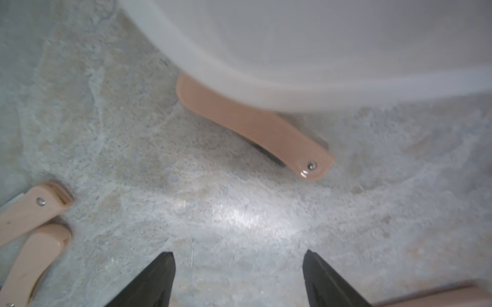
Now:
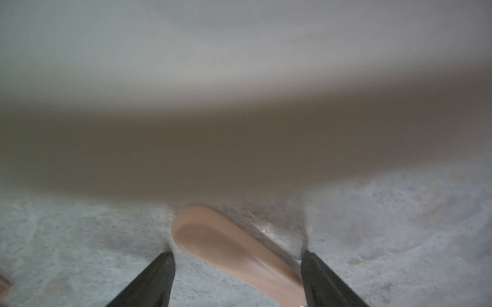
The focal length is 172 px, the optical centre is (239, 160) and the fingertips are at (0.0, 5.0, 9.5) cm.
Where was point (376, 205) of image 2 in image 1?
[373, 135]
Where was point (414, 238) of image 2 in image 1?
[407, 169]
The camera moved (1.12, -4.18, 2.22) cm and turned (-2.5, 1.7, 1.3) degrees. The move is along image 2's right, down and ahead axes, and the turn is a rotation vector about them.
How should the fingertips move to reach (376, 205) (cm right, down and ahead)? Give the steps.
In image 1: (373, 135)
Lens distortion: small
With the camera's turn undone = (373, 135) rotated by (2.5, -1.7, -1.3) degrees = (365, 125)
Shift in y = 125 - 205 = -80 px
Pixels from centre = 125 - 160 = -35 px
Depth = (focal length * move down - pixels from centre * move ahead) / shift = (172 * (-4.18) - (-35) * 2.22) / (-80) = (-718.96 - (-77.7)) / (-80) = -641.26 / (-80) = 8.0 cm
Right of the camera = (x - centre x) * depth / focal length = (376 - 239) * 8.0 / 172 = 6.4 cm
Down from the camera = (y - centre y) * depth / focal length = (205 - 160) * 8.0 / 172 = 2.1 cm
Offset = (right, down, depth) - fingertips = (6.4, 2.1, 8.0) - (0.0, 5.0, 9.5) = (6.4, -2.9, -1.5) cm
If I closed now, would that point be between the fingertips? no
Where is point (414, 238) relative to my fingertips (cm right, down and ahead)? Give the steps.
In image 1: (407, 169)
Lens distortion: small
With the camera's turn undone = (407, 169) rotated by (2.5, -1.7, -1.3) degrees = (397, 158)
Shift in y = 158 - 238 = -80 px
Pixels from centre = 158 - 160 = -2 px
Depth = (focal length * move down - pixels from centre * move ahead) / shift = (172 * (-4.18) - (-2) * 2.22) / (-80) = (-718.96 - (-4.44)) / (-80) = -714.52 / (-80) = 8.9 cm
Right of the camera ≈ 9.1 cm
Down from the camera ≈ 3.8 cm
Offset = (right, down, depth) - fingertips = (9.1, 3.8, 8.9) - (0.0, 5.0, 9.5) = (9.1, -1.2, -0.6) cm
If I closed now, would that point be between the fingertips? no
